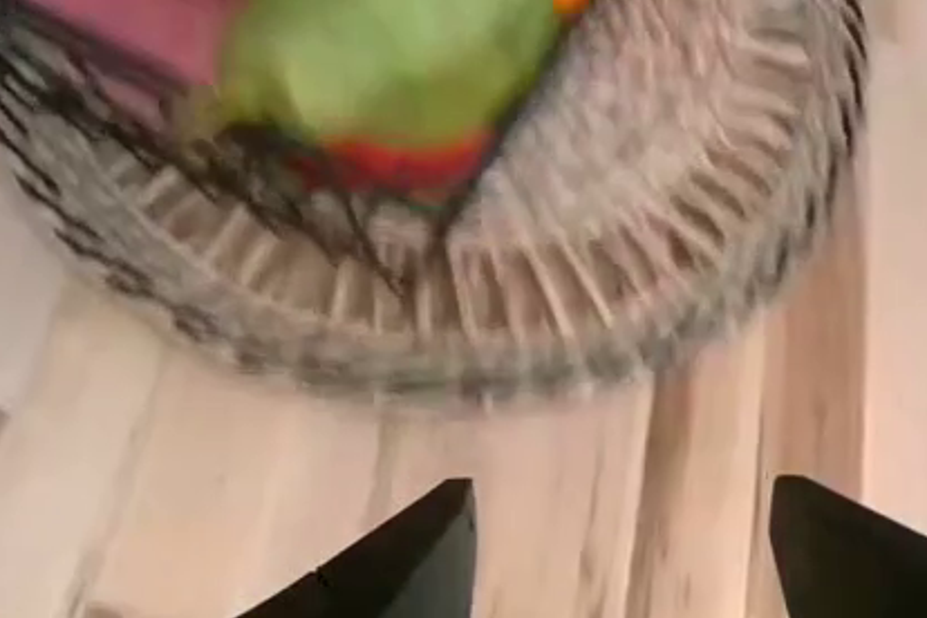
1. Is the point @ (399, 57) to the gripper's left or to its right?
For the point @ (399, 57), it's left.
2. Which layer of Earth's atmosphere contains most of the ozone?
The stratosphere
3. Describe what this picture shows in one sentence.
A blurry view of a round greyish woven basket with green, red and pink things in it, on a light wooden surface, with two black gripper fingers at the bottom.
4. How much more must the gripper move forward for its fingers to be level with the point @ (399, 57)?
About 0.072 meters.
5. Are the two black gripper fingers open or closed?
The gripper fingers are open, with a gap between them.
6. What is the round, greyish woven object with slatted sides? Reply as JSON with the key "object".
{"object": "basket"}
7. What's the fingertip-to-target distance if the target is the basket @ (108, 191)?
0.253 meters from the fingertips.
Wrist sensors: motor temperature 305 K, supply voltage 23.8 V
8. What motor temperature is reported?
305 K
